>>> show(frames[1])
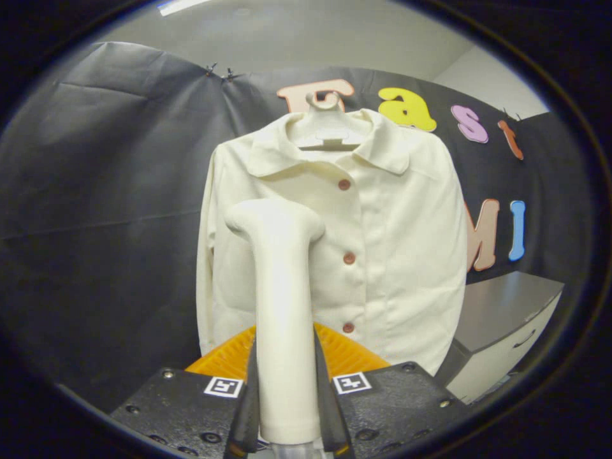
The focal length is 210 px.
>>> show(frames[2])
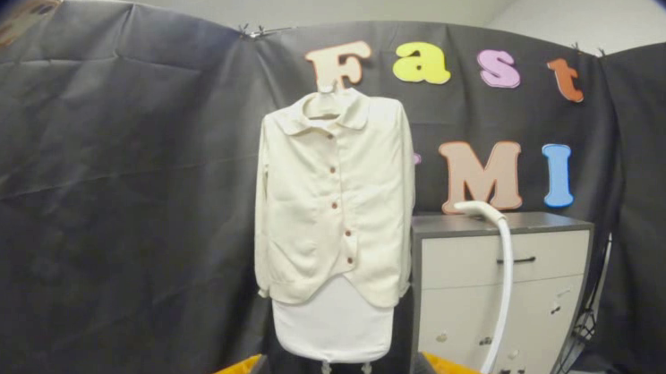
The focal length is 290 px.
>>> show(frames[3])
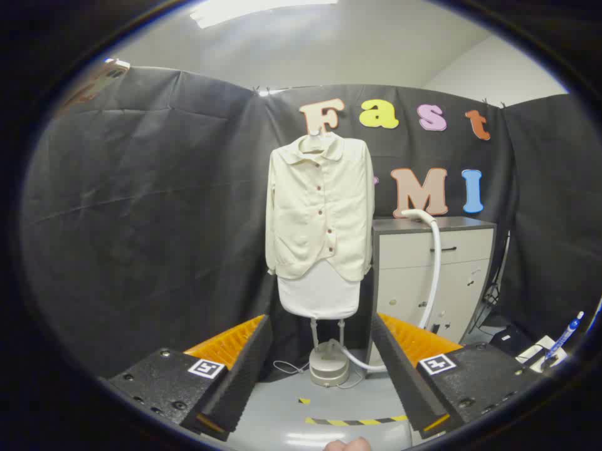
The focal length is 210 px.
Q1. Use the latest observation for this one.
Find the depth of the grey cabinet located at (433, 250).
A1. 63.4cm

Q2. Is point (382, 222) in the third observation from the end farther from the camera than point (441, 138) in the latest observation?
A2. Nope

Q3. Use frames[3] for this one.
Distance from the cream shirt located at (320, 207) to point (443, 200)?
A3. 75.8cm

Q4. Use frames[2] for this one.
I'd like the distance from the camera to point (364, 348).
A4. 63.8cm

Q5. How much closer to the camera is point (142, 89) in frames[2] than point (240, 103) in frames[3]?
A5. 23.5cm

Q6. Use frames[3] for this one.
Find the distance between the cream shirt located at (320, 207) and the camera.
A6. 76.2cm

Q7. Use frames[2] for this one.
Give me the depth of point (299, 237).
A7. 74.6cm

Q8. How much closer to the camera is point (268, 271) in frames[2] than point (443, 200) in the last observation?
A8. 19.8cm

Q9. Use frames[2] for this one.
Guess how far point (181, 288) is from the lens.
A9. 70.1cm

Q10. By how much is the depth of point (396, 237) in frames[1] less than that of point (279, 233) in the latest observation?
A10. 56.2cm

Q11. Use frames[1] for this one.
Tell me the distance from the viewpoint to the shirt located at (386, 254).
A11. 23.7cm

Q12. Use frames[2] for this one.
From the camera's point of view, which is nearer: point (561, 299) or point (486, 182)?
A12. Point (561, 299)

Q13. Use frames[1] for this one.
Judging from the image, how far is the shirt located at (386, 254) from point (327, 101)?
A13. 64.2cm

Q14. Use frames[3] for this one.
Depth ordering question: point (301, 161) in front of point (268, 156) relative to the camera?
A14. Yep

